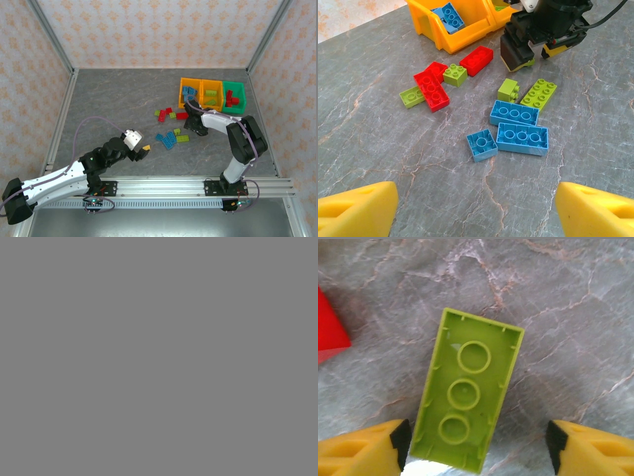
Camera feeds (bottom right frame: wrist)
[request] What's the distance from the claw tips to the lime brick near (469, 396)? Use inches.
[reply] 0.8 inches away.
